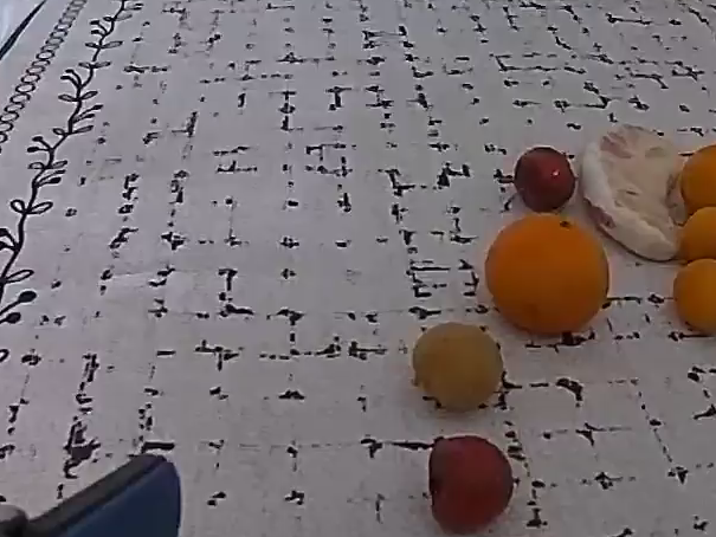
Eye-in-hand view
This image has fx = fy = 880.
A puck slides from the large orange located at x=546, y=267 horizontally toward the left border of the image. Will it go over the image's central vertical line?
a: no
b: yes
b
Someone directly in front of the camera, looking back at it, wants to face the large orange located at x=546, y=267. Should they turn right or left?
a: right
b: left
b
